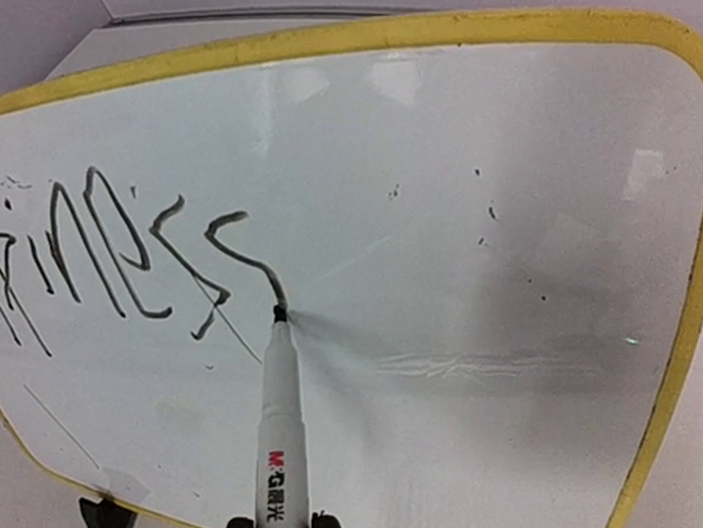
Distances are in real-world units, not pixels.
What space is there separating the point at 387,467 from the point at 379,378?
1.56 inches

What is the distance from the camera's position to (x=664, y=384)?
11.4 cm

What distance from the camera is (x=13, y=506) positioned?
28.1 cm

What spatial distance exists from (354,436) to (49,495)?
0.24m

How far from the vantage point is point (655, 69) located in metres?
0.08

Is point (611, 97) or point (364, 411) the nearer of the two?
point (611, 97)

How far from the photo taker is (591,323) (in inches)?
4.44

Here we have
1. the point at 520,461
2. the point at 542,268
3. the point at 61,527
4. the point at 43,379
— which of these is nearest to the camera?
the point at 542,268

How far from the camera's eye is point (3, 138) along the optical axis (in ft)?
0.44

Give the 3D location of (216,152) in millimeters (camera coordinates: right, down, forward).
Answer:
(-30, -25, 117)

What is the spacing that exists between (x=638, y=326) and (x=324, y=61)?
8.7cm

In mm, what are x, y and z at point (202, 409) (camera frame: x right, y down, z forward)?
(-50, 50, 175)

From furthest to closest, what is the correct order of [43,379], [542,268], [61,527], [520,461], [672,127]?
[61,527] → [43,379] → [520,461] → [542,268] → [672,127]

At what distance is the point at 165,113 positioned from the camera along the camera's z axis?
116 millimetres

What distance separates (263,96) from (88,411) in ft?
0.55

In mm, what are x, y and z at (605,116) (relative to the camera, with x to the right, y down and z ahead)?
(46, -26, 89)

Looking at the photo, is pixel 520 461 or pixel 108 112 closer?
pixel 108 112

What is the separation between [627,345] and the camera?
11.3 cm

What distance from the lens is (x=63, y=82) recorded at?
11.8 cm

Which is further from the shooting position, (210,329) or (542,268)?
(210,329)

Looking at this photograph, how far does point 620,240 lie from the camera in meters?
0.10

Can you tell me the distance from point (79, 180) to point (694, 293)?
155 millimetres

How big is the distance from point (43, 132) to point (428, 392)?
0.13 m
